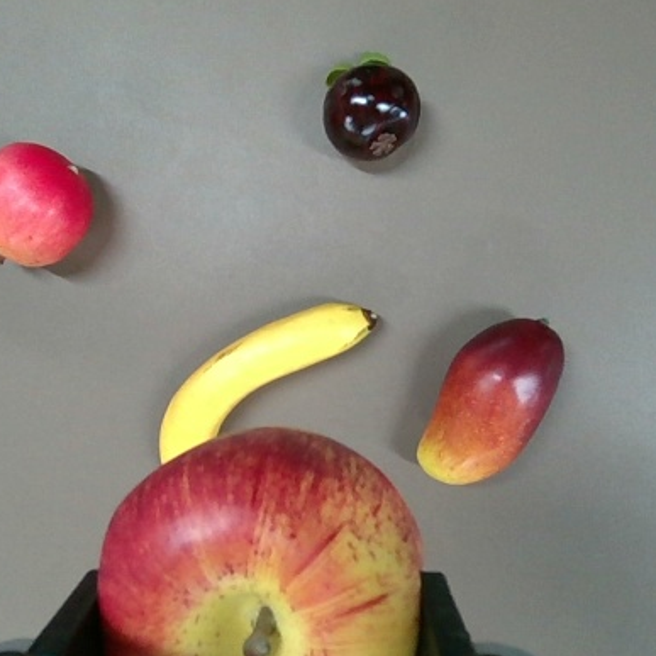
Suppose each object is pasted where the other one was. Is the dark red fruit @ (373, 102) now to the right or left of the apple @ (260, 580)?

left

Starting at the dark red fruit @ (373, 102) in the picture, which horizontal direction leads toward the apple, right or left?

left

